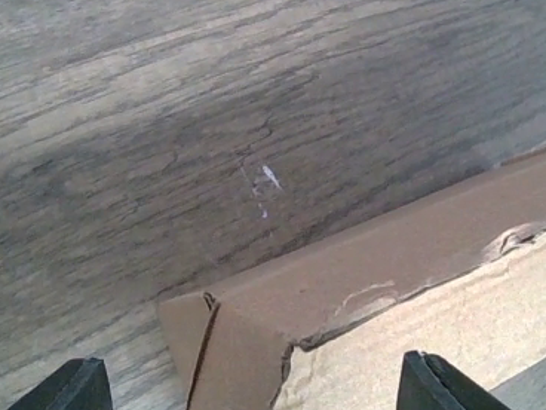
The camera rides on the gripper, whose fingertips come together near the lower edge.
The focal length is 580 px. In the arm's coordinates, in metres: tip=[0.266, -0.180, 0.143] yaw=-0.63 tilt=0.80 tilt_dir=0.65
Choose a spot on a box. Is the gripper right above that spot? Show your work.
Box: pixel (340, 321)
Spot straight below the gripper: (232, 389)
Gap right in the image ≈ 0.014 m
Gap up in the image ≈ 0.011 m
Image right, in the arm's axes = (cos(yaw), sin(yaw)) = (cos(-0.63), sin(-0.63)) = (0.808, -0.589)
Image up, in the arm's axes = (-sin(yaw), cos(yaw)) = (0.589, 0.808)
Move = gap right × image right + gap up × image up = 0.014 × (0.808, -0.589) + 0.011 × (0.589, 0.808) = (0.018, 0.001) m
Goal = tip + move = (0.266, -0.180) + (0.018, 0.001) = (0.284, -0.179) m
Distance to move = √(0.018² + 0.001²) = 0.018 m
Lined up (within 0.02 m)? 0.018 < 0.02, so yes
